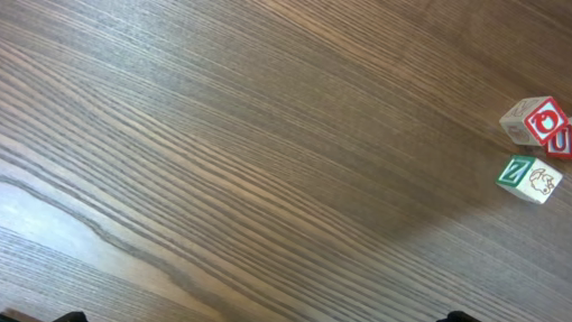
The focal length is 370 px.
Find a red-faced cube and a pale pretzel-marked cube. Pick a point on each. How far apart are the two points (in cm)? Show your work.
Red-faced cube: at (533, 122), depth ≈ 29.7 cm
Pale pretzel-marked cube: at (528, 178), depth ≈ 30.6 cm
Offset in the image plane ≈ 4.6 cm
Depth offset = 30.6 - 29.7 = 0.9 cm
Distance = √(offset in the image plane² + depth offset²) = √(4.6² + 0.9²) = 4.7 cm
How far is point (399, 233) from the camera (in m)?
0.343
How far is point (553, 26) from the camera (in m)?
0.309
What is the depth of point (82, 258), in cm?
33.8
